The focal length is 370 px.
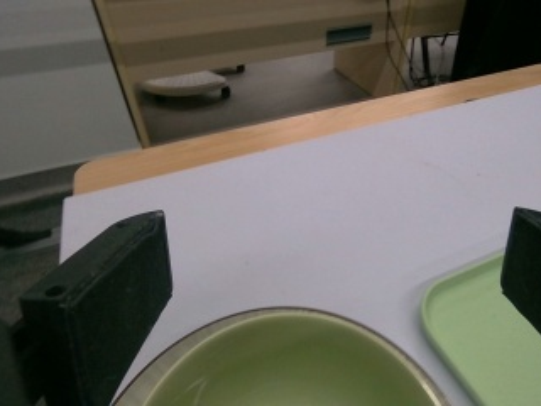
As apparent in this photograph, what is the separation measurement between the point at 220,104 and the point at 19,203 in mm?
872

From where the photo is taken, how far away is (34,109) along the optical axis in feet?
3.80

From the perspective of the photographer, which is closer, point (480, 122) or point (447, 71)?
point (480, 122)

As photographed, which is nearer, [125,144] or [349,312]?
[349,312]

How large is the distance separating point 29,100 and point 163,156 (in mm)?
955

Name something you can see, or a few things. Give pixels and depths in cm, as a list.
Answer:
- bowl [286,369]: 18.4 cm

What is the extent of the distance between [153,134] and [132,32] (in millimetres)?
442

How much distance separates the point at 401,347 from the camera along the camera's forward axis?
0.739ft

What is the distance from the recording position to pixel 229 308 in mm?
254

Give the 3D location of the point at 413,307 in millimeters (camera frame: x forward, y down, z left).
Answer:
(246, 72, -99)

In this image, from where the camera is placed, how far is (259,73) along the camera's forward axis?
194.3 cm

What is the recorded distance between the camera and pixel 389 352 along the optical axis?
0.504 ft

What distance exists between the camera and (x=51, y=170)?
1288 millimetres

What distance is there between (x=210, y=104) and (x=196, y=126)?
201 millimetres

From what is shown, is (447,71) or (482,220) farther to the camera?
(447,71)

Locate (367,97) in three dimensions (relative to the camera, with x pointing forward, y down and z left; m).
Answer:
(1.701, -0.501, -0.462)

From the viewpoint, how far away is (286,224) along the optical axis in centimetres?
31.5

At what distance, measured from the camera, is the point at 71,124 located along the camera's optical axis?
1.22m
